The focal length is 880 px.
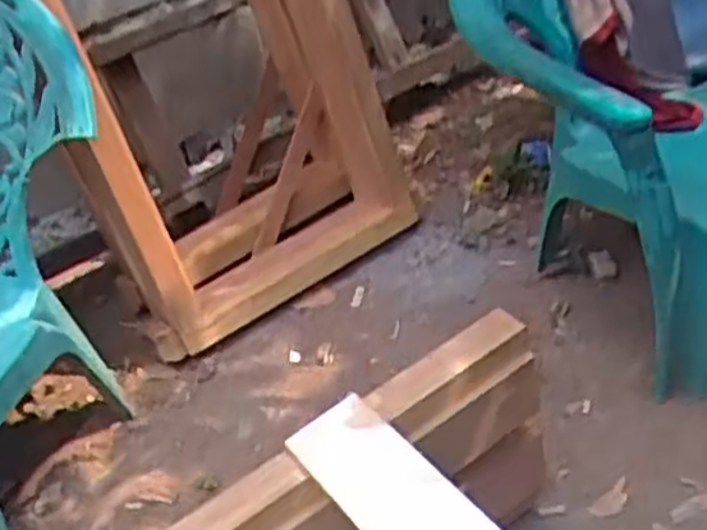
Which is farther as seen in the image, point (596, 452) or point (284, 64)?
point (284, 64)

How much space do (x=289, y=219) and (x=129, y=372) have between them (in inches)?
14.72

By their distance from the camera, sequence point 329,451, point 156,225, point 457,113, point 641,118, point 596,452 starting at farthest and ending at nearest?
1. point 457,113
2. point 156,225
3. point 596,452
4. point 641,118
5. point 329,451

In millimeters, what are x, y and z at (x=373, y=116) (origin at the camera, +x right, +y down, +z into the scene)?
(33, -240, 1429)

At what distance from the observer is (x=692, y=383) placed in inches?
46.32

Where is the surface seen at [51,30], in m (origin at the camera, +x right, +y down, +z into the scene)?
(-0.363, -0.283, 1.060)

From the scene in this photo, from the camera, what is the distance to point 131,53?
59.90 inches

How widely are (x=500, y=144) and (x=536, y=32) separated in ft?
1.19

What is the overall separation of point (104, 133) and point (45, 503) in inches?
20.00

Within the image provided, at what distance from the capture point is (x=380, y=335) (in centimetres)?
137.0

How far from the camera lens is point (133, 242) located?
129.3 centimetres

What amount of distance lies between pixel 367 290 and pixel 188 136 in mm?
601

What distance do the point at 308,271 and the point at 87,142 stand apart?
1.473 feet

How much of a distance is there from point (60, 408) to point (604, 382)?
815 millimetres

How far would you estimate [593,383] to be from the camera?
1228 millimetres

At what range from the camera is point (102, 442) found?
1.27 m

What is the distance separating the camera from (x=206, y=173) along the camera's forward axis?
1649 mm

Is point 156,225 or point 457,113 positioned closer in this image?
point 156,225

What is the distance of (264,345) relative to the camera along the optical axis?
1.36 meters

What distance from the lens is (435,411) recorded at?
0.89 meters

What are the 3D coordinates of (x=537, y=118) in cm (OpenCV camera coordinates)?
(35.1, -28.0, 168.6)

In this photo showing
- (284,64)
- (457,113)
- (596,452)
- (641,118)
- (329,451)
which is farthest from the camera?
(457,113)

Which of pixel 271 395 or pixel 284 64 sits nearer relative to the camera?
pixel 271 395
